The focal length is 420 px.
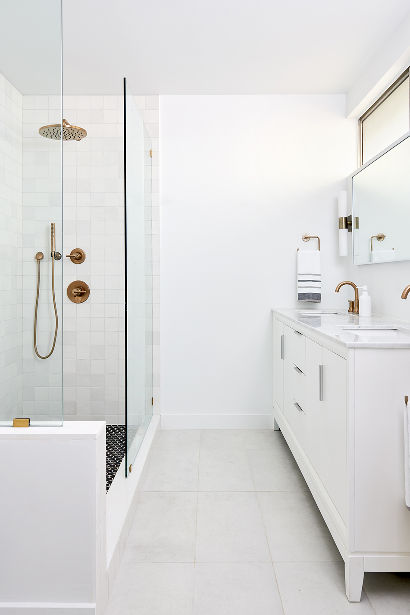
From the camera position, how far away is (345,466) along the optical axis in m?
1.44

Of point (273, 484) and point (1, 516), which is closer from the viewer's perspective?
point (1, 516)

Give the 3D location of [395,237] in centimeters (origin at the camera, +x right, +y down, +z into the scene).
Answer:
(105, -39, 229)

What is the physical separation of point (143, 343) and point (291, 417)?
1000 mm

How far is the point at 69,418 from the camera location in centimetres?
317

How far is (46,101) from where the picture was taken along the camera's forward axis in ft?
3.90

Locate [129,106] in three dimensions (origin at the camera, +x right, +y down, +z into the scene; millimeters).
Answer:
(-387, -1029, 2121)

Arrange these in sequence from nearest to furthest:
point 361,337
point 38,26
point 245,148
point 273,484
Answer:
point 38,26
point 361,337
point 273,484
point 245,148

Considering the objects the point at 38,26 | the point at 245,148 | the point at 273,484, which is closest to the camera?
the point at 38,26

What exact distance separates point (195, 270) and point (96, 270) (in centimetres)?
75

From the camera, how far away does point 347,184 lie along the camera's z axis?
311cm

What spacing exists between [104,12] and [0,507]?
91.6 inches

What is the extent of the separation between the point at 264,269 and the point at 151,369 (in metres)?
1.13

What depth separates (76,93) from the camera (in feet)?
10.2

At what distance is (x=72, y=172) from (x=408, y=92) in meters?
2.28

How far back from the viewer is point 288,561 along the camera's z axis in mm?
1633

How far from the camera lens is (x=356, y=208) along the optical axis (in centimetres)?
288

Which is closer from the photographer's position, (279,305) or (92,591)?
(92,591)

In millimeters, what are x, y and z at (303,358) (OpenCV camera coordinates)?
(499, 259, 2121)

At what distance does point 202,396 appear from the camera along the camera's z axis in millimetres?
3183

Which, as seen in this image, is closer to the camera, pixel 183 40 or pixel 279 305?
pixel 183 40

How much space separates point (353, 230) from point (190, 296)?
127cm

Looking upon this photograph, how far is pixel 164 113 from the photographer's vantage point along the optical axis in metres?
3.12
